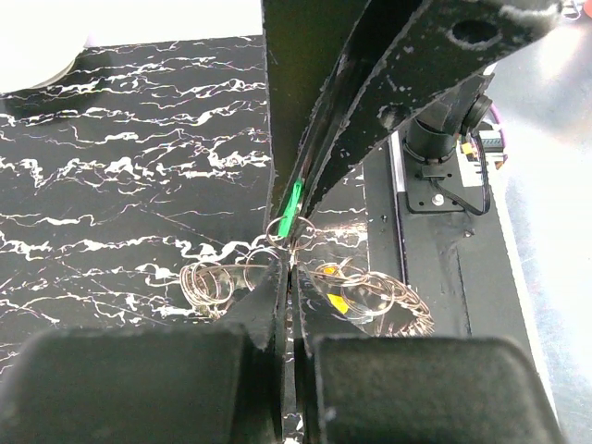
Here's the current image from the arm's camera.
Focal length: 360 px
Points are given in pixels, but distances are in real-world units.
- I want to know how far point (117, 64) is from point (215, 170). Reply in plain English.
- About 30.2 cm, straight-line.
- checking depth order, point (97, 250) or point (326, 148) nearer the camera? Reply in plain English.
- Point (326, 148) is closest.
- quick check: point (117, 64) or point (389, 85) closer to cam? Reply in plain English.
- Going with point (389, 85).
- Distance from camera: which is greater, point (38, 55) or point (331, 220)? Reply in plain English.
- The more distant is point (38, 55).
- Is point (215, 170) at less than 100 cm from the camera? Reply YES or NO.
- YES
